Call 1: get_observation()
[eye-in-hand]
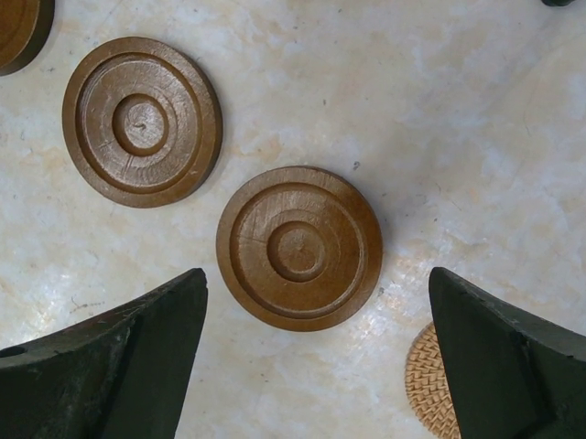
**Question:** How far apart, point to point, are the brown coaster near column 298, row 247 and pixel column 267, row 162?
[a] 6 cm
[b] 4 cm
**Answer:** a

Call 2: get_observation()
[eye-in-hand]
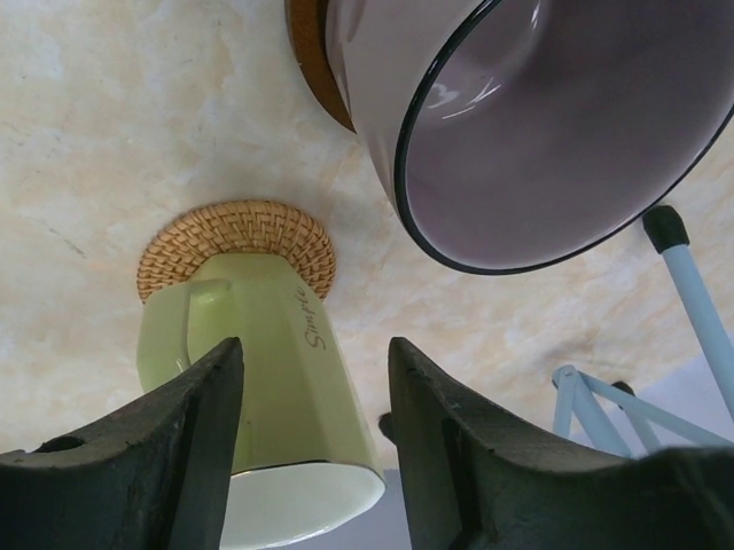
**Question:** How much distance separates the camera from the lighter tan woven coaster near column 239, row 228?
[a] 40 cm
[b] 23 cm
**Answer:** b

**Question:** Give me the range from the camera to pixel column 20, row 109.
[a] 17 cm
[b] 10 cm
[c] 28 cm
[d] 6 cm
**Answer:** a

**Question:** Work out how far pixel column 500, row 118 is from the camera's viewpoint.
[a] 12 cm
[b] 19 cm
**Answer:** b

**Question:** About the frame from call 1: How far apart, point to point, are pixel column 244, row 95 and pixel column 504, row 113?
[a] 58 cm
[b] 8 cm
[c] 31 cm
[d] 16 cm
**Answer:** d

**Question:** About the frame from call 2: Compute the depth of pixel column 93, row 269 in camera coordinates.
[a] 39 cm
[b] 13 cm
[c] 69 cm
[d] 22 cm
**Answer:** d

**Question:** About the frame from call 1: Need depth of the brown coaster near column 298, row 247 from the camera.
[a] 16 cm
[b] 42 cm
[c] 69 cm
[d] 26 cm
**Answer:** d

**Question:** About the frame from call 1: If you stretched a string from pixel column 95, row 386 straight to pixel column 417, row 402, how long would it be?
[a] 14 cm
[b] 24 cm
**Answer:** b

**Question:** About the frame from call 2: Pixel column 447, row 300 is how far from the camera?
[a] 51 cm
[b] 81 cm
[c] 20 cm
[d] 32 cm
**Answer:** d

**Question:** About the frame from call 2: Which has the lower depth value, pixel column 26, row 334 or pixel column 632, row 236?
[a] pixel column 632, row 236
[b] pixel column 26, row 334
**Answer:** b

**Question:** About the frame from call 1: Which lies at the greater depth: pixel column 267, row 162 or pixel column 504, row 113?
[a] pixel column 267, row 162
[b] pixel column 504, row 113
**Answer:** a

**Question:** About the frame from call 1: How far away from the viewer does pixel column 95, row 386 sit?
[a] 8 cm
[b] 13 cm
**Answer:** a

